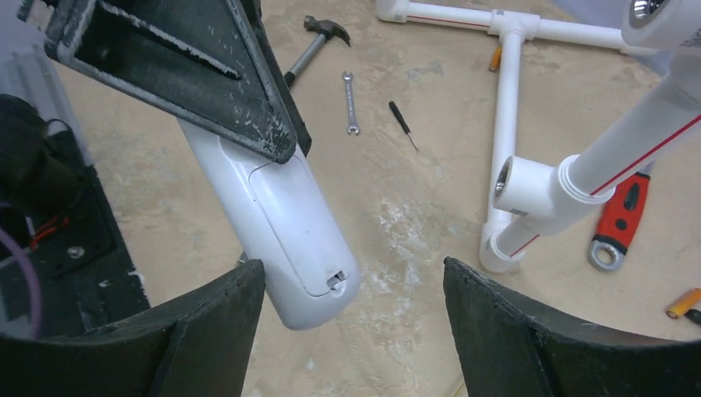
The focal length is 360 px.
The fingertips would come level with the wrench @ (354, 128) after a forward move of 303 mm.
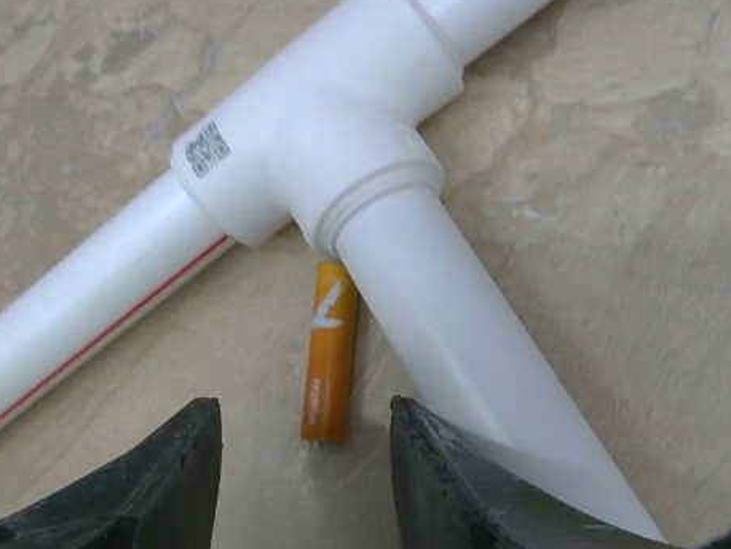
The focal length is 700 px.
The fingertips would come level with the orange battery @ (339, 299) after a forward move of 30 mm.
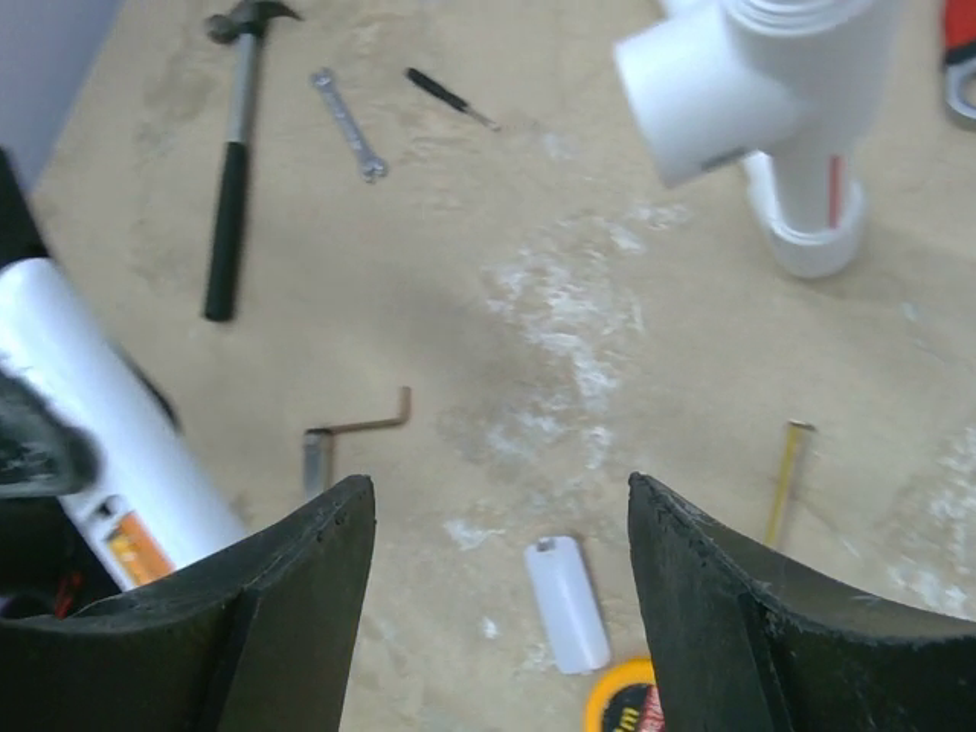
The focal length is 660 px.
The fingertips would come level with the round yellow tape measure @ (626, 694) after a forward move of 8 mm.
